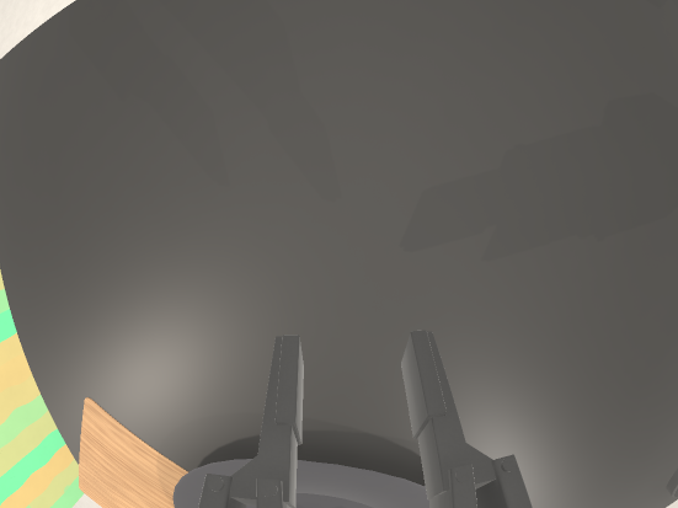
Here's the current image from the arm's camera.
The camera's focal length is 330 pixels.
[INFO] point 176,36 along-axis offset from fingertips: 12.9cm
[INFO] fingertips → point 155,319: 13.8cm
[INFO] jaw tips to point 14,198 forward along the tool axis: 10.8cm
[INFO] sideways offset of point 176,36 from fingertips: 9.8cm left
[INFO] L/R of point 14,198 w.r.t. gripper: left
